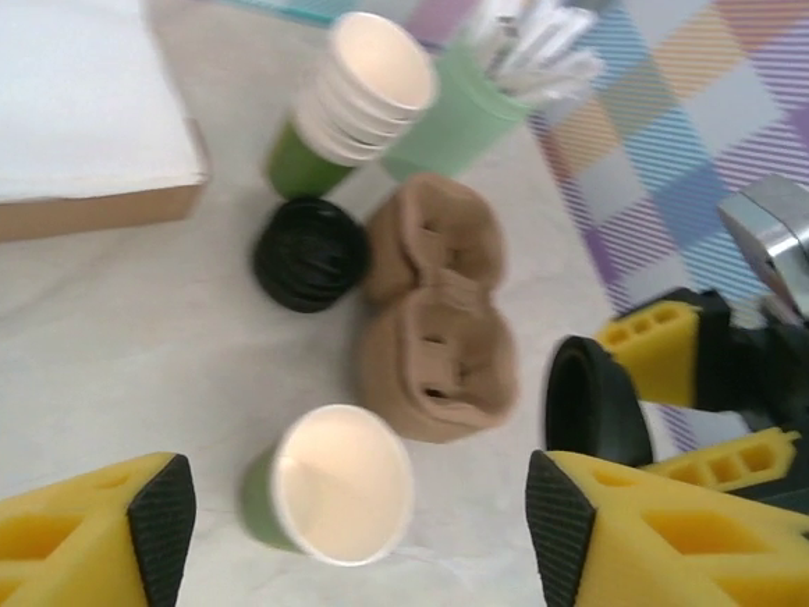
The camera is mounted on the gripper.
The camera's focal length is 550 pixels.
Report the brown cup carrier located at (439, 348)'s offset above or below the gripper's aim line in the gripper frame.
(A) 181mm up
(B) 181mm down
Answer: (B) 181mm down
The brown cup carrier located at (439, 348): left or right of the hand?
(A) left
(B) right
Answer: (B) right
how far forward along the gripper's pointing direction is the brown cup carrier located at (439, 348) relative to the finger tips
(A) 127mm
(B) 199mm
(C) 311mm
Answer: (C) 311mm
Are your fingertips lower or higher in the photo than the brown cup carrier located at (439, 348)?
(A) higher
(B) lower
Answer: (B) lower
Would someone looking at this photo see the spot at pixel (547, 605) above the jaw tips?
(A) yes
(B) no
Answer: (B) no
